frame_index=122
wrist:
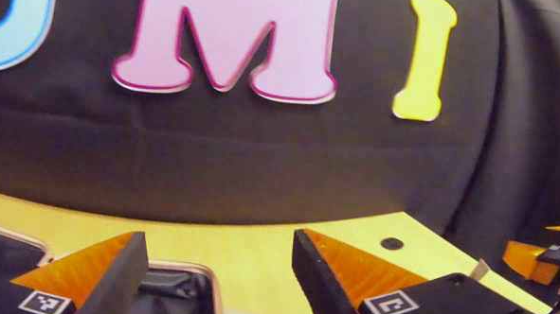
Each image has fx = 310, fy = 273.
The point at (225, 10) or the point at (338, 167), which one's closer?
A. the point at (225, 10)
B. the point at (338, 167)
A
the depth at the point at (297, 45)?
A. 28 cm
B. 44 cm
B
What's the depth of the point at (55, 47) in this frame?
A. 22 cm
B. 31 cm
B
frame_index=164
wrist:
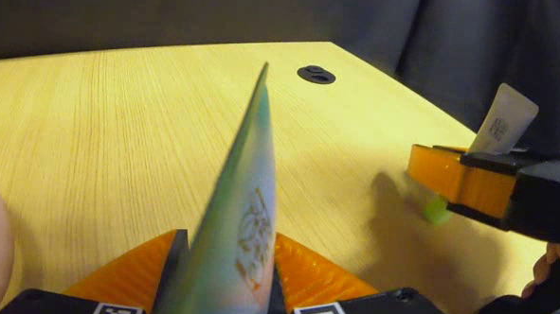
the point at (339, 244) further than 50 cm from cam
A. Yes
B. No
B
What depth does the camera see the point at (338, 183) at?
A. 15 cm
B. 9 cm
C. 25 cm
C
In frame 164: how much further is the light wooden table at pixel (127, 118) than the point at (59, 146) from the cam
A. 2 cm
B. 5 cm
B
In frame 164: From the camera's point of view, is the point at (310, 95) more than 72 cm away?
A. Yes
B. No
B
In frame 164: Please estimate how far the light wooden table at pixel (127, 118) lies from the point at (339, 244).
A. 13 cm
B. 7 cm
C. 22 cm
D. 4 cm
C
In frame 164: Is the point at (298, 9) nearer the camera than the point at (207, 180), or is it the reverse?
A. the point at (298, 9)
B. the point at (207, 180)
B
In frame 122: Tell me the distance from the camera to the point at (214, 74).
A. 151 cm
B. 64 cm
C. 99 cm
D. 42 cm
D
